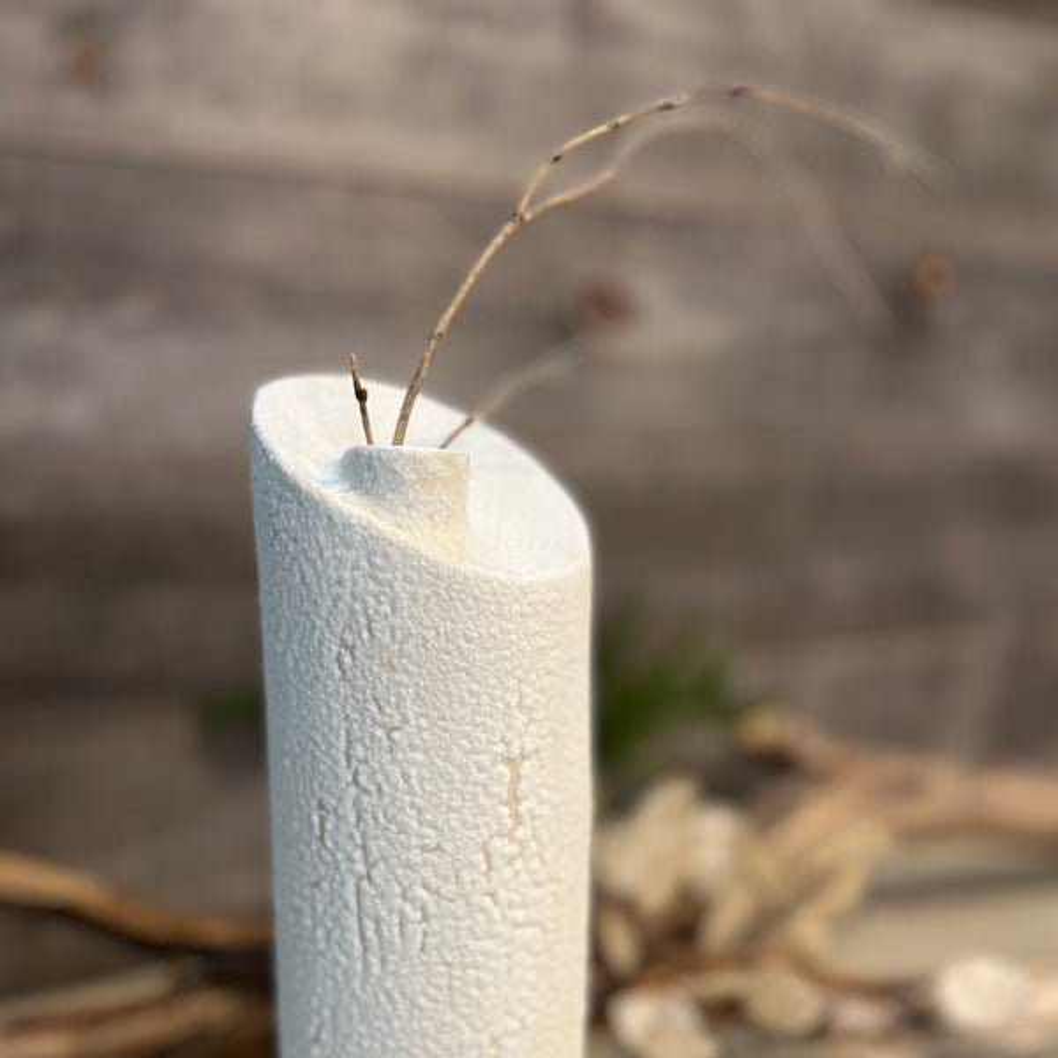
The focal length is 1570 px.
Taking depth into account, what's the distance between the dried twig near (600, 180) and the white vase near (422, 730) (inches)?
5.4 in

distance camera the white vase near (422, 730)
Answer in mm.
366 mm

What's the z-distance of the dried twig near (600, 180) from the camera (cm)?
37.2 cm

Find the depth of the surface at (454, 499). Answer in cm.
35.9 cm

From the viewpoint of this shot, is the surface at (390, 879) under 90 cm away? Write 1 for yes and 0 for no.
1

